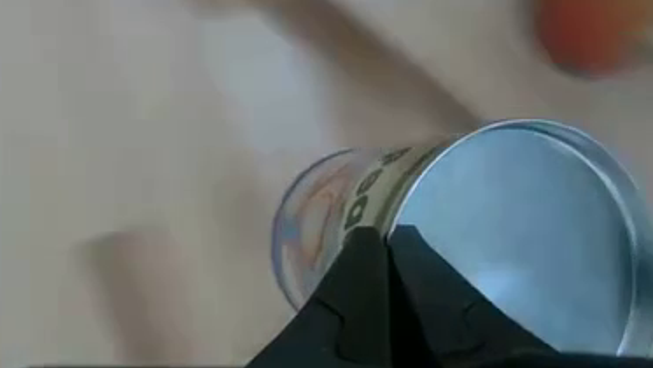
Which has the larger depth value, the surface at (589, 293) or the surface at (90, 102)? surface at (90, 102)
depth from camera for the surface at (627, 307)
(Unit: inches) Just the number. 5.2
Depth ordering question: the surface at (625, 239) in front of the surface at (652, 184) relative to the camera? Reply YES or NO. YES
